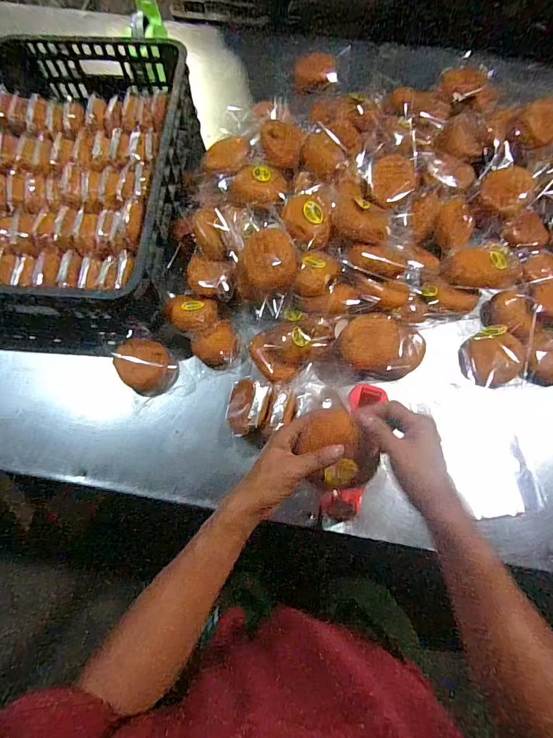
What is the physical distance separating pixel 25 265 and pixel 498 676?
870 millimetres

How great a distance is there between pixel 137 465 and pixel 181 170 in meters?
0.61

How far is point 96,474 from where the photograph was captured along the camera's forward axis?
662 mm

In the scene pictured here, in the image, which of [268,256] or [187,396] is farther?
[187,396]

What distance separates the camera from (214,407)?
680 mm

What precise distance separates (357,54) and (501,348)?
86.5cm

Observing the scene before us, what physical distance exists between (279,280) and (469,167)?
53.1cm

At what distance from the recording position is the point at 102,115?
31.43 inches

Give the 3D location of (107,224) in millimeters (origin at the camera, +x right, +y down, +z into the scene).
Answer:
(-316, -270, 701)

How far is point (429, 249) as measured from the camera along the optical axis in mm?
718

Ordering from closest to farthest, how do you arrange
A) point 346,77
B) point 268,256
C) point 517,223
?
point 268,256 → point 517,223 → point 346,77

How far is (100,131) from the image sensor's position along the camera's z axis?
78.9cm

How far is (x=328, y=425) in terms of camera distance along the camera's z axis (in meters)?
0.41

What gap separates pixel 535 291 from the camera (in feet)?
2.40

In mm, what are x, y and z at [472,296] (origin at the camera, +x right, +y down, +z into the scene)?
(366, -135, 701)

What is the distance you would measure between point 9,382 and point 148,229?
0.41m

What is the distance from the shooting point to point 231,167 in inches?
28.75

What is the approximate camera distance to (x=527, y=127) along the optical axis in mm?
747

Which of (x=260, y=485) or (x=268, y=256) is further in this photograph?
(x=268, y=256)

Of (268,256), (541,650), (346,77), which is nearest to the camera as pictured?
(541,650)

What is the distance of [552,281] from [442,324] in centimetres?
23.9

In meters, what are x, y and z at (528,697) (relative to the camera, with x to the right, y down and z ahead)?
(0.221, 0.288, 0.329)

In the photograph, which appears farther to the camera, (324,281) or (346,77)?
(346,77)
